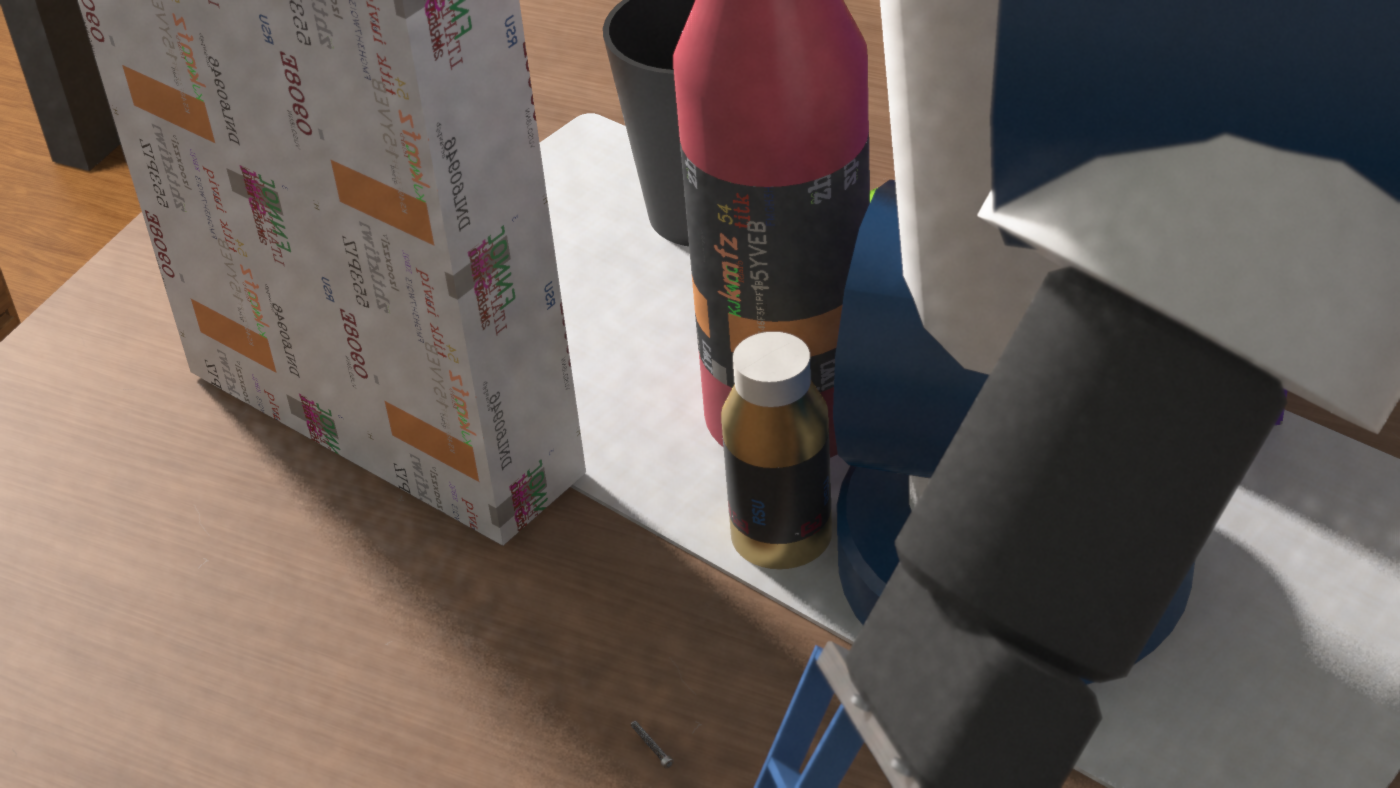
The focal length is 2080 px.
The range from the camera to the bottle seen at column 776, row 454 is 81.7 cm.
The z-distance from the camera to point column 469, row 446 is 85.0 cm.
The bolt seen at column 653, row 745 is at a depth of 79.3 cm.
